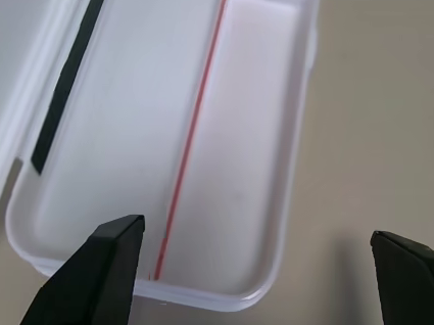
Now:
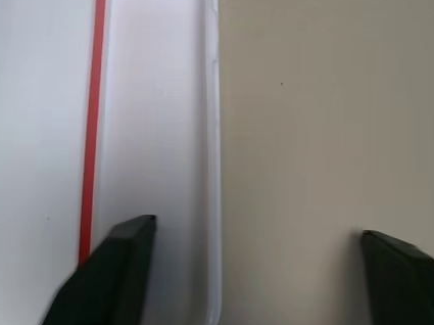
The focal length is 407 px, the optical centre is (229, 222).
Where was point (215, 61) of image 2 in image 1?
[305, 73]
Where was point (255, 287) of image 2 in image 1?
[308, 260]
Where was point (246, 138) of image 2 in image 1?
[320, 139]
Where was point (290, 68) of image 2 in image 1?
[365, 92]
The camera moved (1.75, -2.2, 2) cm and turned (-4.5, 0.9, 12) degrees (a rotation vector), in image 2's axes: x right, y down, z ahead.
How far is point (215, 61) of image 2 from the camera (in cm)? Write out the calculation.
In image 1: (305, 73)
Lens distortion: small
Without the rotation = (305, 73) rotated by (4.5, -0.9, -12) degrees = (264, 24)
Shift in x = 264 - 215 = 49 px
Pixels from centre = 264 - 229 = 35 px
Depth = (focal length * move right - pixels from centre * move ahead) / shift = (407 * 1.75 - 35 * 2) / 49 = (712.25 - 70) / 49 = 642.25 / 49 = 13.1 cm
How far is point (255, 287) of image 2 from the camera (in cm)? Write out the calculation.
In image 1: (308, 260)
Lens distortion: small
Without the rotation = (308, 260) rotated by (4.5, -0.9, -12) degrees = (304, 212)
Shift in y = 212 - 287 = -75 px
Pixels from centre = 212 - 222 = -10 px
Depth = (focal length * move down - pixels from centre * move ahead) / shift = (407 * (-2.2) - (-10) * 2) / (-75) = (-895.4 - (-20)) / (-75) = -875.4 / (-75) = 11.7 cm
